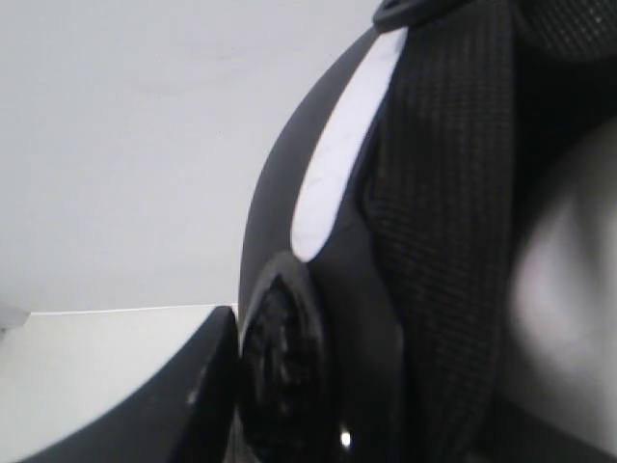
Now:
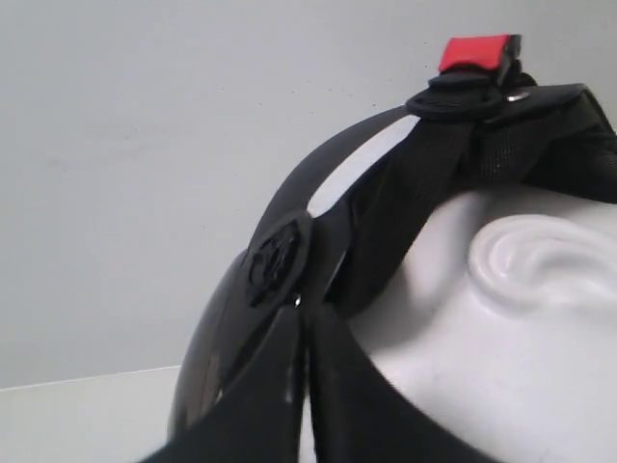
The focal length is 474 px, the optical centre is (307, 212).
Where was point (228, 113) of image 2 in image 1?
[343, 16]
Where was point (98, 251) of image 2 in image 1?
[198, 181]
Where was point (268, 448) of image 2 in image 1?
on the gripper
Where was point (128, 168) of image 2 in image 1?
[228, 88]
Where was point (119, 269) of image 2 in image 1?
[218, 201]
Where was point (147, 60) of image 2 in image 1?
out of view
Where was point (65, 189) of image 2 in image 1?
[163, 113]
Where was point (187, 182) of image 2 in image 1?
[292, 105]
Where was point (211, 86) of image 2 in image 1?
out of view
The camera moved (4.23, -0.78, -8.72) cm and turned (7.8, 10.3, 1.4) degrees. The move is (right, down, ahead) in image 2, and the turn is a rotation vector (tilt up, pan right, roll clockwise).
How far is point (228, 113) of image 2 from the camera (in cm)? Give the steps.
Match in image 1: (343, 16)
Lens distortion: small
With the camera's turn undone = (343, 16) rotated by (-7.8, -10.3, -1.4) degrees = (254, 88)
Disparity in x = 254 - 228 = 26 px
Pixels from centre = 254 - 307 = -53 px
Depth = (focal length * move right - pixels from centre * move ahead) / disparity = (474 * 4.23 - (-53) * (-8.72)) / 26 = (2005.02 - 462.16) / 26 = 1542.86 / 26 = 59.3 cm
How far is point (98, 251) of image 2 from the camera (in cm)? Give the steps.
Match in image 1: (198, 181)
Lens distortion: small
With the camera's turn undone = (198, 181) rotated by (-7.8, -10.3, -1.4) degrees = (103, 250)
Disparity in x = 103 - 98 = 5 px, too small to triangulate
Depth: about 74.2 cm
